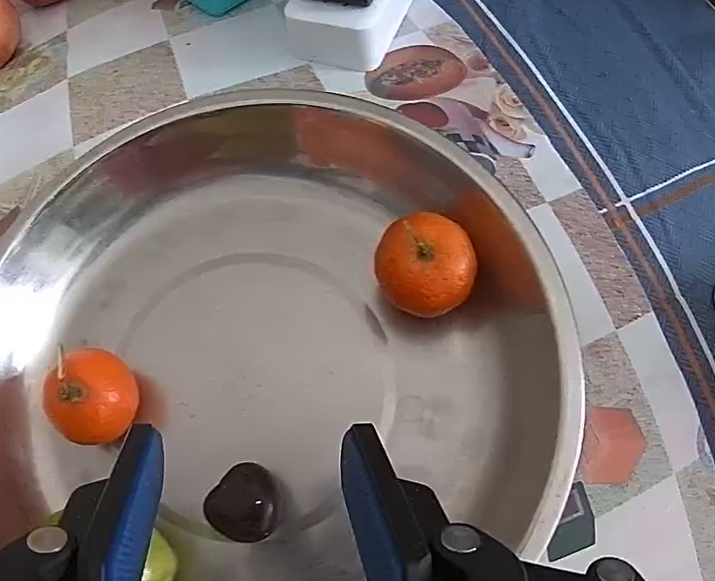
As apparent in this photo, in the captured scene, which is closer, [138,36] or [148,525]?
[148,525]

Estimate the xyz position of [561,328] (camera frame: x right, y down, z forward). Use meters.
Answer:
(0.067, 0.012, 0.166)

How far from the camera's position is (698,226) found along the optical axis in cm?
21.5

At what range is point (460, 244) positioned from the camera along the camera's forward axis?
0.602ft

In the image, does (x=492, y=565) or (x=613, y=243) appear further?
(x=613, y=243)

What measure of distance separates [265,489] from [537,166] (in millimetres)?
175

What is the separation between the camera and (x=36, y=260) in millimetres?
198

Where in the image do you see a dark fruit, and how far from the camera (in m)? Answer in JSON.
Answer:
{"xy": [244, 500], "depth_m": 0.160}

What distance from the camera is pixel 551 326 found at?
168 millimetres

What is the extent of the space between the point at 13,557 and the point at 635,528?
0.642 ft

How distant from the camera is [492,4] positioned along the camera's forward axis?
27.5cm

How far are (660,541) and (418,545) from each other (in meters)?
0.151

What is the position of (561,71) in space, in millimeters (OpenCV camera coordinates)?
(112, -113, 253)

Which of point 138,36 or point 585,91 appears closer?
point 585,91

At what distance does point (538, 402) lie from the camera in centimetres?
16.7

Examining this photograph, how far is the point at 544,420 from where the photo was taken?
0.533ft

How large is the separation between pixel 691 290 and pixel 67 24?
400mm

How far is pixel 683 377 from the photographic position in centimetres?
18.9
